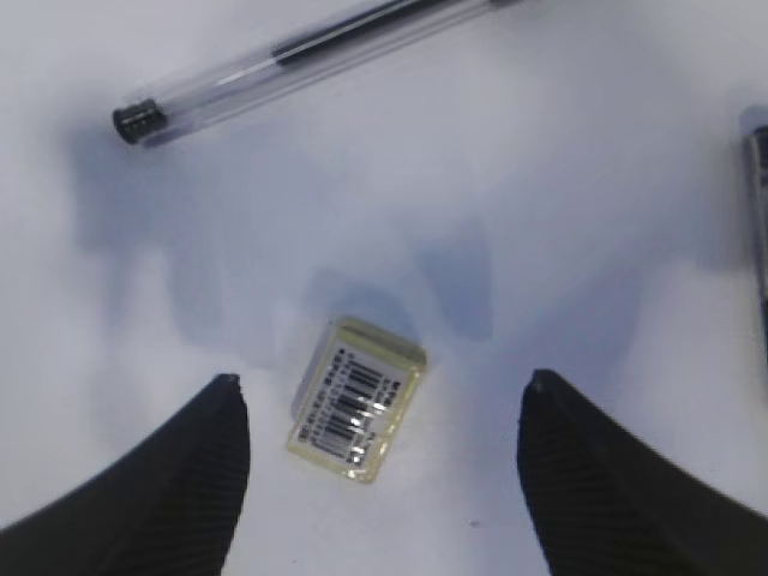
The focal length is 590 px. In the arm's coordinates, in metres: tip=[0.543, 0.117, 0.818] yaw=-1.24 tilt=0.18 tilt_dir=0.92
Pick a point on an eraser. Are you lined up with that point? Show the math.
Eraser: pixel (355, 399)
Spot straight below the gripper: (383, 374)
Offset right in the image ≈ -0.006 m
Offset up in the image ≈ -0.005 m
Image right, in the arm's axes = (cos(yaw), sin(yaw)) = (cos(-1.24), sin(-1.24)) = (0.325, -0.946)
Image up, in the arm's axes = (-sin(yaw), cos(yaw)) = (0.946, 0.325)
Move = offset right × image right + offset up × image up = -0.006 × (0.325, -0.946) + (-0.005) × (0.946, 0.325) = (-0.007, 0.004) m
Goal = tip + move = (0.543, 0.117) + (-0.007, 0.004) = (0.536, 0.121) m
Distance to move = √((-0.007)² + 0.004²) = 0.008 m
Lined up (within 0.02 m)? 0.008 < 0.02, so yes
